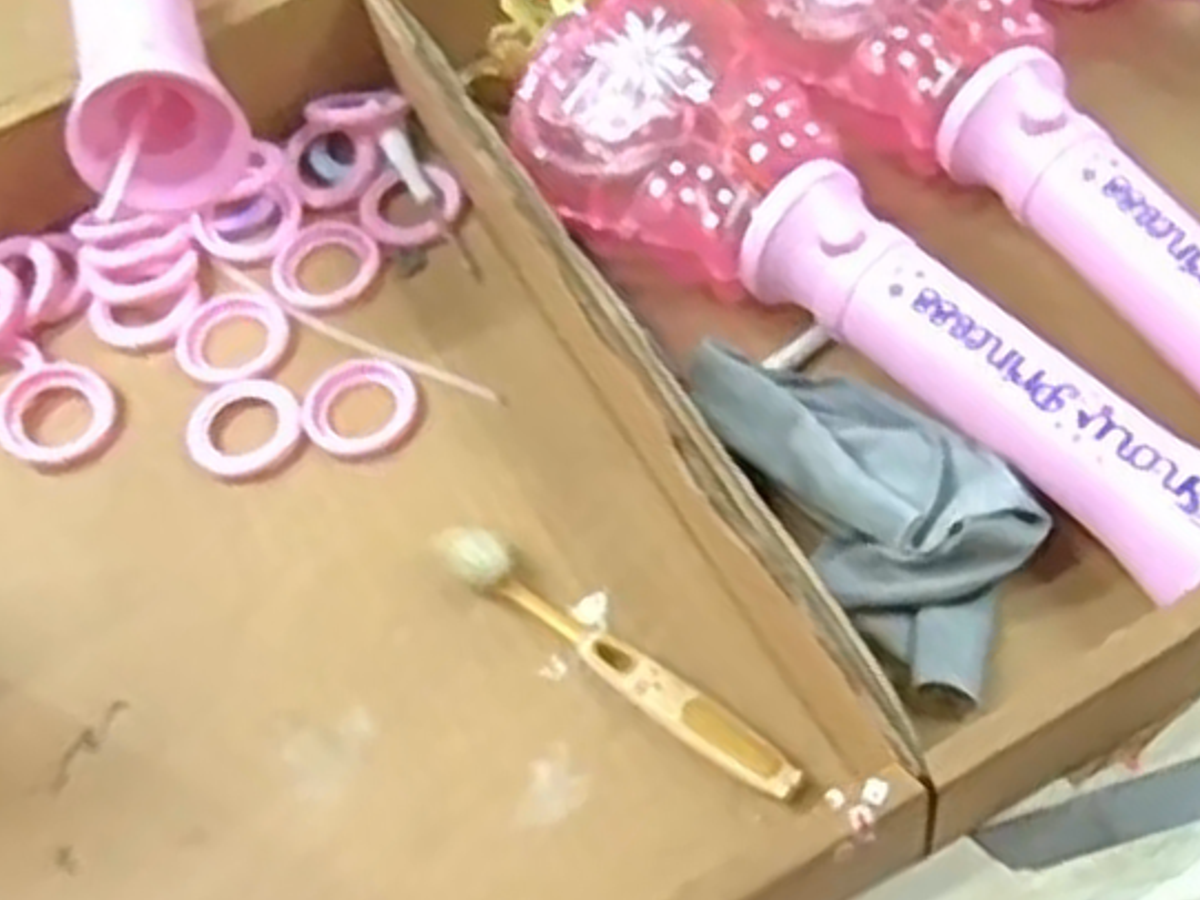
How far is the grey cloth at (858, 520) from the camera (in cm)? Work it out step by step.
Opposite edges: (684, 358), (988, 688)
Physical size across the line of sight ≈ 13.9 cm
Apparent size = √((988 − 684)² + (688 − 358)²) = 449 px
Focal length ≈ 1560 px
Distance from the camera = focal length × physical size / apparent size = 1560 × 13.9 / 449 = 48.3 cm
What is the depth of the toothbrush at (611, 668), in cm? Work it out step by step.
Opposite edges: (452, 531), (806, 792)
Physical size across the line of sight ≈ 13.2 cm
Apparent size = √((806 − 452)² + (792 − 531)²) = 440 px
Distance from the camera = focal length × physical size / apparent size = 1560 × 13.2 / 440 = 46.8 cm
